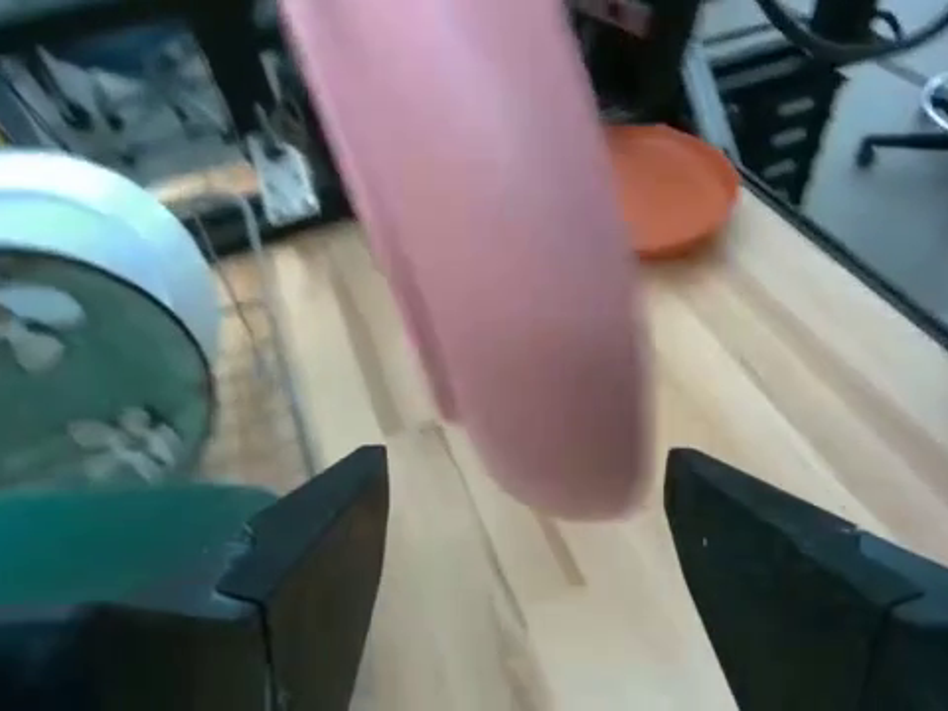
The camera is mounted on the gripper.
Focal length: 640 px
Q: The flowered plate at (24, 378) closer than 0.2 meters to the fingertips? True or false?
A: false
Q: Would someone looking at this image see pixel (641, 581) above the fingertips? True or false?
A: false
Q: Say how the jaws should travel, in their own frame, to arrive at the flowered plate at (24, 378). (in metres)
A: left 0.279 meters; down 0.084 meters; forward 0.257 meters
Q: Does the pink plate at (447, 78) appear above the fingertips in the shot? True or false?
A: true
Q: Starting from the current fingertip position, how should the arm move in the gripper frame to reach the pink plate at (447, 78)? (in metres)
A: left 0.014 meters; up 0.062 meters; forward 0.000 meters
